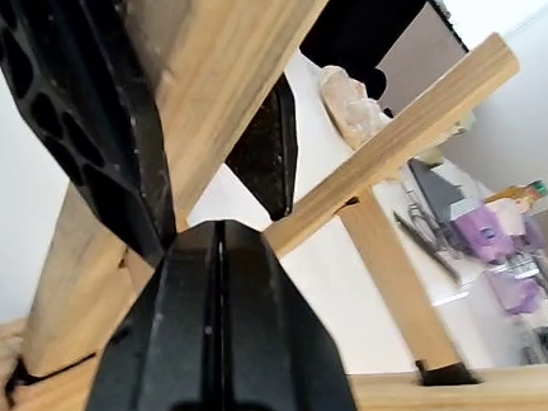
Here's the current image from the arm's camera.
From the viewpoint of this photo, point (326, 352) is 2.5 in away.
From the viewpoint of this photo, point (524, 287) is 35.7 in away.
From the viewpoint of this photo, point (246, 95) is 3.6 in away.
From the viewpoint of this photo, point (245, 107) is 3.7 in away.
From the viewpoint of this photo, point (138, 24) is 3.1 in away.
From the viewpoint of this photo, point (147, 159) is 3.2 in away.
